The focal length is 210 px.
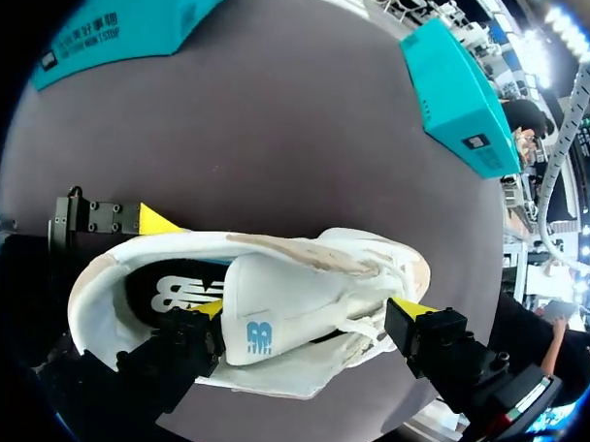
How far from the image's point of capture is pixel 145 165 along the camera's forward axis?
147 millimetres

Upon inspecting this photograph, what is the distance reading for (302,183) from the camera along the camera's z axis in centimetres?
20.0

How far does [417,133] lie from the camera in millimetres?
282

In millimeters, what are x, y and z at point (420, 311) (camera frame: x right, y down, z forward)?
(60, 44, 78)

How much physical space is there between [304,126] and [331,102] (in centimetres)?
5.9

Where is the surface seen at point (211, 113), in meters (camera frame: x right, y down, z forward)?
(-0.086, -0.106, 0.172)

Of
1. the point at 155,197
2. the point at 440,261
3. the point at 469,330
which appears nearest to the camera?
the point at 155,197

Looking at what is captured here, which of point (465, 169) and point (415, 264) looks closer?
point (415, 264)

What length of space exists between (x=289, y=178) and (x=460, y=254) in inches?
14.70

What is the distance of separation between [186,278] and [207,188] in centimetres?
8.3

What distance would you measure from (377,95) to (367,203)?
0.598 feet

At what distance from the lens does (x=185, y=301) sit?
0.118 meters

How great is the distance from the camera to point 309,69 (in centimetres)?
21.5

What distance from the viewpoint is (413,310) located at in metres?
0.080

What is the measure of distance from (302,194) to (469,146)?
14.91 inches

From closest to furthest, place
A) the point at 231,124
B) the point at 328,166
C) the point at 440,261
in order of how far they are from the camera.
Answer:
the point at 231,124, the point at 328,166, the point at 440,261

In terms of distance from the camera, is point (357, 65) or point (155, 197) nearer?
point (155, 197)

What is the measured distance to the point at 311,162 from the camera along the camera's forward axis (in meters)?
0.205

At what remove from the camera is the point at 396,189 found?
247mm

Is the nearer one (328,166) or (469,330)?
(328,166)

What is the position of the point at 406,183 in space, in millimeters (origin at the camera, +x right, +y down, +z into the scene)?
(156, -54, 255)

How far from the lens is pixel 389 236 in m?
0.236

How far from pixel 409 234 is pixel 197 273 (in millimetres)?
259
